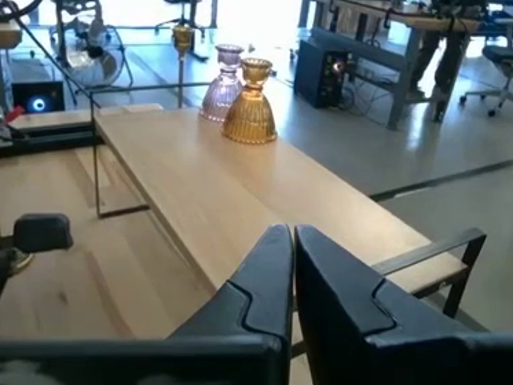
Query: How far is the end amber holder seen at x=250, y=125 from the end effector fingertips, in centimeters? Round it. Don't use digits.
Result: Forty-three centimetres.
